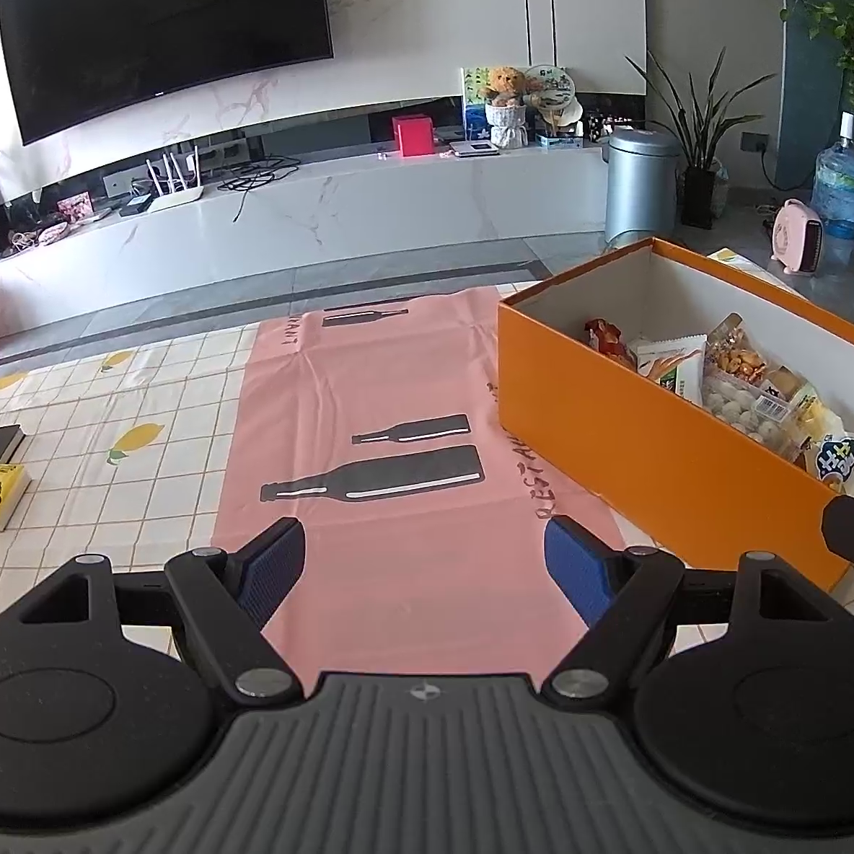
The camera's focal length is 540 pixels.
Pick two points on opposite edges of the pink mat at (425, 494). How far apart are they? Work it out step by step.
Real size ≈ 26.6 cm
Edge pixels: (213, 525), (566, 474)
Size in pixels = √((566 − 213)² + (525 − 474)²) = 357 px
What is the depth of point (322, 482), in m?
0.402
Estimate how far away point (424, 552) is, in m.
0.343
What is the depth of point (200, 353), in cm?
57.1
